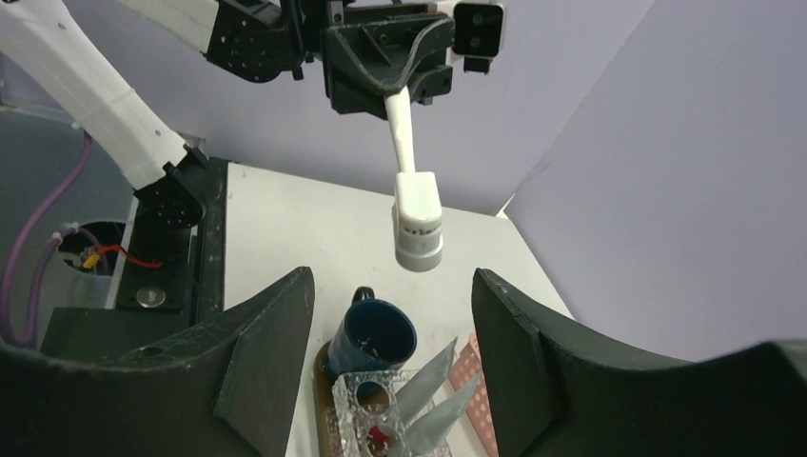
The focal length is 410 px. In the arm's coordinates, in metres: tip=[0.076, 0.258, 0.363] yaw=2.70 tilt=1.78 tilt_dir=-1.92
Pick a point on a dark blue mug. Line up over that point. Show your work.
Dark blue mug: pixel (374, 343)
Spot straight below the gripper: (392, 278)
Offset right in the picture ~ 0.115 m (measured in the arm's xy plane; from this camera angle, the point appears left of the landing spot)
Offset up in the picture ~ 0.229 m (measured in the arm's xy plane; from this camera angle, the point appears below the landing spot)
Picture right, in the arm's axes = (cos(yaw), sin(yaw)) = (cos(2.70), sin(2.70)) = (-0.904, 0.427)
Picture up, in the arm's axes = (-sin(yaw), cos(yaw)) = (-0.427, -0.904)
Move = offset right * picture right + offset up * picture up = 0.115 * (-0.904, 0.427) + 0.229 * (-0.427, -0.904) = (-0.202, -0.158) m
Goal = tip + move = (0.076, 0.258) + (-0.202, -0.158) = (-0.126, 0.100) m
Length of the move = sqrt((-0.202)**2 + (-0.158)**2) = 0.256 m
Lined up to begin with (within 0.02 m)? 0.256 >= 0.02, so no
